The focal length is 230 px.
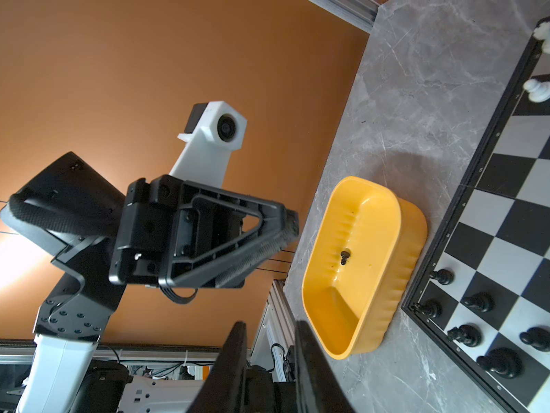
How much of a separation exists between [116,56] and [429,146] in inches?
24.37

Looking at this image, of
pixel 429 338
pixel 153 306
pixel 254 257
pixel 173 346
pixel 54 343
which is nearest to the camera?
pixel 254 257

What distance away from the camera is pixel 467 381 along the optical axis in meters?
0.247

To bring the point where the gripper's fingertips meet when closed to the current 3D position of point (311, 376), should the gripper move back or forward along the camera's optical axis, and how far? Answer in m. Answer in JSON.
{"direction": "back", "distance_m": 0.030}

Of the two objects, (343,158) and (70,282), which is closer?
(70,282)

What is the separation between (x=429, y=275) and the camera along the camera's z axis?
0.281m

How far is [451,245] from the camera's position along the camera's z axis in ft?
0.865

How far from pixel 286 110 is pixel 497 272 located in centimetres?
51.0

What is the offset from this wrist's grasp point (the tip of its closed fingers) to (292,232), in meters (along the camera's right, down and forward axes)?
(0.013, -0.034, 0.038)

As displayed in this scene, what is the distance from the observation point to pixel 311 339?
0.081m

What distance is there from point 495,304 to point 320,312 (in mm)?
255

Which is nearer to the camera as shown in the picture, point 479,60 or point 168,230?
point 168,230

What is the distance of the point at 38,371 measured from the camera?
0.243 meters

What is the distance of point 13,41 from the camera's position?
0.429 m

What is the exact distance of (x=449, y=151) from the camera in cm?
30.7

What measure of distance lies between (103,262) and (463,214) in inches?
14.73

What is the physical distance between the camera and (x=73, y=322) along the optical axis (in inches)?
8.53

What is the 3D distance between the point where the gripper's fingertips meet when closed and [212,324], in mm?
772

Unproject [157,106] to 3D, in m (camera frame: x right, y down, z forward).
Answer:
(-0.275, -0.220, 0.528)

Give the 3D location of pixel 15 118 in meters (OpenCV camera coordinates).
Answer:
(-0.550, -0.175, 0.469)

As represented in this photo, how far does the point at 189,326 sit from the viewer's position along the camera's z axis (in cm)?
74.9

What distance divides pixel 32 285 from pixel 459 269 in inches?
35.38

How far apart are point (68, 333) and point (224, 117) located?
0.245m

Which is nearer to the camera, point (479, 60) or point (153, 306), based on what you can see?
point (479, 60)

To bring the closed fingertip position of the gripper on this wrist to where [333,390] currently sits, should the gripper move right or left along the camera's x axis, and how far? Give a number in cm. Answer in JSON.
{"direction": "right", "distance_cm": 1.8}

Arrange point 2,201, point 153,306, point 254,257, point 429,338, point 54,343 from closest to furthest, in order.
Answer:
point 254,257
point 54,343
point 429,338
point 2,201
point 153,306

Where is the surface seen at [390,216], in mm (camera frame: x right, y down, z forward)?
(182, 14, 373)
